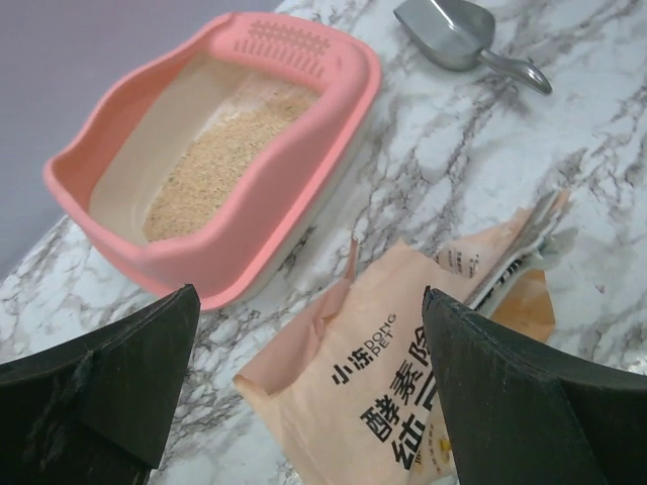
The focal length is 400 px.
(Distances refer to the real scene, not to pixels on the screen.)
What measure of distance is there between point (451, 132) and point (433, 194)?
3.27 inches

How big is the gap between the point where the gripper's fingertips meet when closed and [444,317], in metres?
0.05

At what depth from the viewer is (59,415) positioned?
7.2 cm

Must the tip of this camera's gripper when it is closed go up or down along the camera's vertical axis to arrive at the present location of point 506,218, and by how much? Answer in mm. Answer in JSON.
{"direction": "up", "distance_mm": 49}

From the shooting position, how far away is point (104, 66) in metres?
0.52

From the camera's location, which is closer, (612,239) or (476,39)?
(612,239)

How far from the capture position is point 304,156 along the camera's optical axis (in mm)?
385

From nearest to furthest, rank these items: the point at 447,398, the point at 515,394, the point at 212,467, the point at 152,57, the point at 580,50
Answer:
1. the point at 515,394
2. the point at 447,398
3. the point at 212,467
4. the point at 580,50
5. the point at 152,57

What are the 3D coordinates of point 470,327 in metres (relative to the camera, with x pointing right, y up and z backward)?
(0.037, -0.021, -0.102)

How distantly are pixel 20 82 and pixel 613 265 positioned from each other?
68.8cm

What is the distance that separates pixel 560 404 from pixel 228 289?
0.35m

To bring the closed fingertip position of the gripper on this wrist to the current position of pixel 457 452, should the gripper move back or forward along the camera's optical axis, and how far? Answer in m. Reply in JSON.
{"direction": "back", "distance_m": 0.037}

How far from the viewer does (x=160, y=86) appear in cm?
50.3

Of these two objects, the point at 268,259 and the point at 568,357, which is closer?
the point at 568,357

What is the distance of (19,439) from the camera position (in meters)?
0.06

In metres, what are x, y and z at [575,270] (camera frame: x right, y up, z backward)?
(0.246, -0.023, -0.387)

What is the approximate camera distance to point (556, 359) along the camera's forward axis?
8.1 centimetres

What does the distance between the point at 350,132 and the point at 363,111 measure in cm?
2.8

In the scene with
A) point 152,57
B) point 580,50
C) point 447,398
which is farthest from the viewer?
point 152,57

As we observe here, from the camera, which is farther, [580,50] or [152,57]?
[152,57]

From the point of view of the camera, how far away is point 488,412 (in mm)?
90

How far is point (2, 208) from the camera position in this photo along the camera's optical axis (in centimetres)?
54.9

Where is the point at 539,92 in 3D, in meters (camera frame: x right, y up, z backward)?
(0.248, 0.181, -0.457)

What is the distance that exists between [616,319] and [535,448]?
37.6 centimetres

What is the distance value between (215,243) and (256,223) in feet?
0.14

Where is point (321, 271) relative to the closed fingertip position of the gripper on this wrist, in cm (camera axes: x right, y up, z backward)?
(0.1, -0.9, -31.2)

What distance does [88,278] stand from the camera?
55.7 cm
